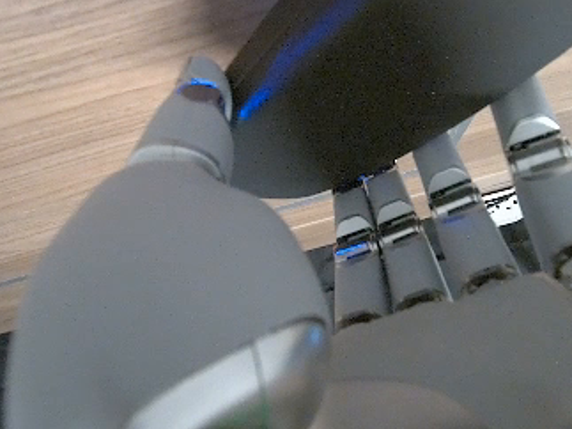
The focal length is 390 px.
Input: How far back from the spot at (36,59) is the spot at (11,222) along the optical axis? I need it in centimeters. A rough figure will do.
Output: Roughly 18 centimeters
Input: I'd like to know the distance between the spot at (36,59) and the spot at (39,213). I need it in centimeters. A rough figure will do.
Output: Roughly 21 centimeters
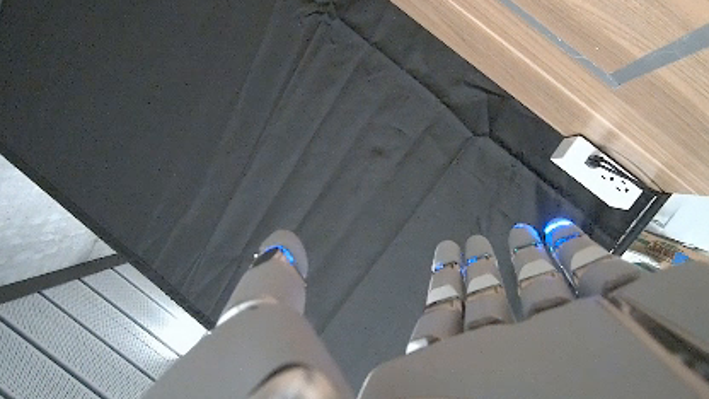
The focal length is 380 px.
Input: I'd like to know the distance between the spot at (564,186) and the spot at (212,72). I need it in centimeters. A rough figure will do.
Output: Roughly 82 centimeters
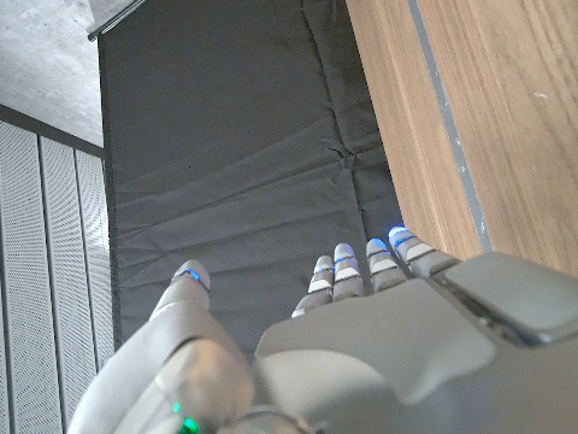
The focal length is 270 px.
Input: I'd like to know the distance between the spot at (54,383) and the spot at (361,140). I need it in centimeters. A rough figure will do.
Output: Roughly 159 centimeters
